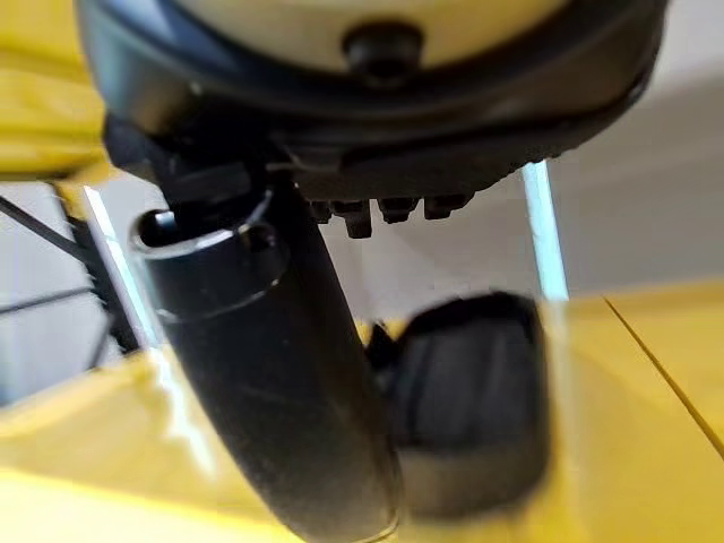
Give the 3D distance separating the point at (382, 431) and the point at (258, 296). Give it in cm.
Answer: 5.3 cm
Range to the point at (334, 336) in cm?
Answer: 7.4 cm
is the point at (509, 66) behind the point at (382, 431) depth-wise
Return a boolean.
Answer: false
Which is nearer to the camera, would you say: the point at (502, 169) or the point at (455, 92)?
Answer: the point at (455, 92)
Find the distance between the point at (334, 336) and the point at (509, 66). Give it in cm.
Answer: 5.5 cm
